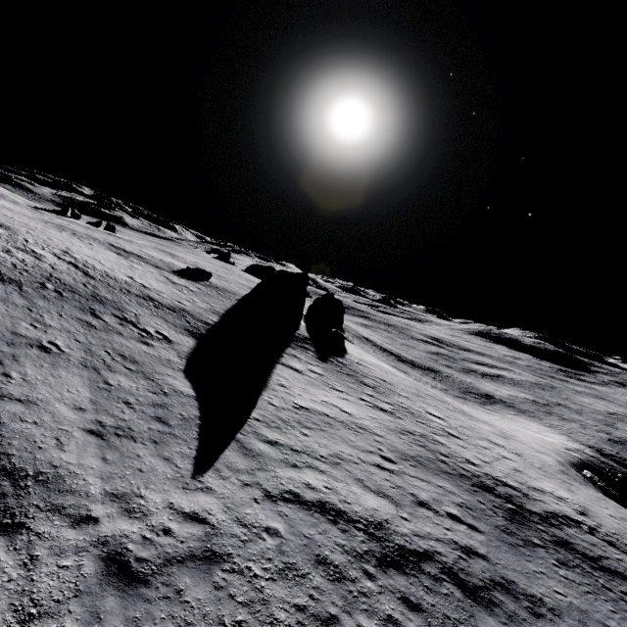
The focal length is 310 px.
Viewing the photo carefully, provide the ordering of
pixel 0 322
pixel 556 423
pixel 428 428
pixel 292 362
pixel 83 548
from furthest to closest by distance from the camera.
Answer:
pixel 556 423, pixel 292 362, pixel 428 428, pixel 0 322, pixel 83 548

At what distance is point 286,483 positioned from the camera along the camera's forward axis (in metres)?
10.6

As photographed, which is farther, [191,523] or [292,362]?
[292,362]

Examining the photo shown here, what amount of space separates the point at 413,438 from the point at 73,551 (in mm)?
15785

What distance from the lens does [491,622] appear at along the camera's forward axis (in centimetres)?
824

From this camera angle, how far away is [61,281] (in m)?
18.1

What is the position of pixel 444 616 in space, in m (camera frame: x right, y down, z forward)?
(3.29, 7.62, 7.88)

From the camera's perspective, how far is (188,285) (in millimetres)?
32969

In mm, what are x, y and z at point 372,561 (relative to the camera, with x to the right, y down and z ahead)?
(1640, 6870, 8672)

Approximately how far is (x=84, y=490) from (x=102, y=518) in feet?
3.15

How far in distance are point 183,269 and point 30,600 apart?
132 feet

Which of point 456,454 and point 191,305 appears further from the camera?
point 191,305

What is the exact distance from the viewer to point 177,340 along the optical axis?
60.7ft

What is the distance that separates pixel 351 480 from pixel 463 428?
15.6 meters

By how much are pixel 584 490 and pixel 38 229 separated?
46192 mm

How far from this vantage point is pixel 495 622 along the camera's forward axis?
8.29 m

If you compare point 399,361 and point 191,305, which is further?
point 399,361

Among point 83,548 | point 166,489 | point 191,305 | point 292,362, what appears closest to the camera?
point 83,548

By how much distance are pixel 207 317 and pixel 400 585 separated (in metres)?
21.1

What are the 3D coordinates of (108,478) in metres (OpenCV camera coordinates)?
(-5.40, 4.34, 8.24)

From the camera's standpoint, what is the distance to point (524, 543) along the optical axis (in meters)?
12.2

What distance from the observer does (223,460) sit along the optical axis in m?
10.5

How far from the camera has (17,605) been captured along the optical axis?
5.22 metres
